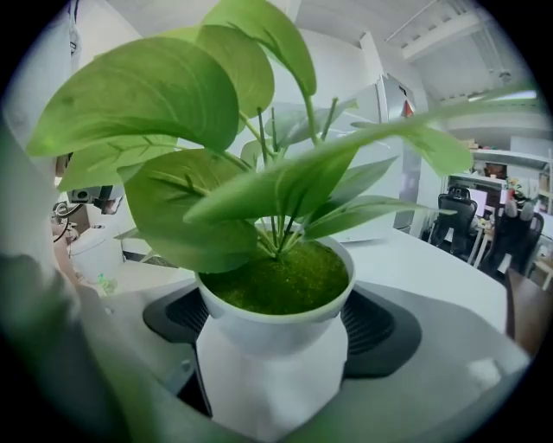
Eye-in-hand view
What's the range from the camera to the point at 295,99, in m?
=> The depth is 0.864 meters.
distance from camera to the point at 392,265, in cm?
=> It's 17.5 centimeters away.
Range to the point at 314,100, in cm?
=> Maybe 87.8 centimeters.
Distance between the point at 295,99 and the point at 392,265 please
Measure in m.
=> roughly 1.287 meters
